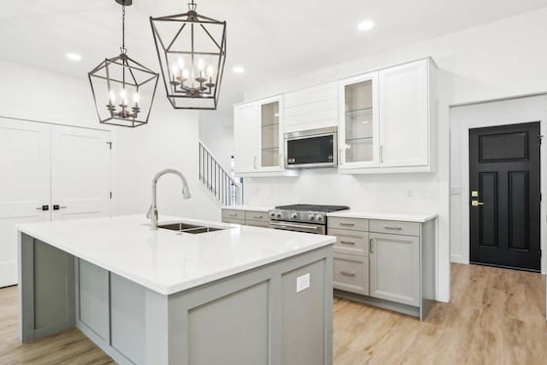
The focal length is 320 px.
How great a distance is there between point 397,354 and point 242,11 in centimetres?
306

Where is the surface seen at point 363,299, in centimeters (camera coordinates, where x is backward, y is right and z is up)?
(-327, 94, -122)

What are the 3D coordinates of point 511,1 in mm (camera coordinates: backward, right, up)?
(-2681, 2006, 1522)

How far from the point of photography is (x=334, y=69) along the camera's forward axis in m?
4.10

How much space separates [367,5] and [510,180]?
343 centimetres

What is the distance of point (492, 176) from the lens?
4610mm

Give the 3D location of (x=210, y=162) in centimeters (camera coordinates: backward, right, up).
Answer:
(-756, -150, 46)

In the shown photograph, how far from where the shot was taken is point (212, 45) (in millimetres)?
3452

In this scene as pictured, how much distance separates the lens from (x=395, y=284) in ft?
9.86

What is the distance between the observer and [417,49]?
3467 millimetres

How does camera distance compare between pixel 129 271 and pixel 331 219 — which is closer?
pixel 129 271

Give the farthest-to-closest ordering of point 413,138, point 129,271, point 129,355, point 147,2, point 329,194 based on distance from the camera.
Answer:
point 329,194, point 413,138, point 147,2, point 129,355, point 129,271

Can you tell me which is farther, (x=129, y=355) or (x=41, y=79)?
(x=41, y=79)

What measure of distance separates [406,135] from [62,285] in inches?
136

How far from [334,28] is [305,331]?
2762 millimetres

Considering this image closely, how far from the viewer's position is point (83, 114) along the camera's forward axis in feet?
14.9

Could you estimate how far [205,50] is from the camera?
361cm

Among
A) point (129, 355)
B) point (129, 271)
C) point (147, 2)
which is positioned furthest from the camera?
point (147, 2)

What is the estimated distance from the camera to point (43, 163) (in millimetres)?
4144

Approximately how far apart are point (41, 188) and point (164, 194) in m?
1.79

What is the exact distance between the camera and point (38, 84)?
4150 millimetres

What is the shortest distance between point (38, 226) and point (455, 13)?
393cm
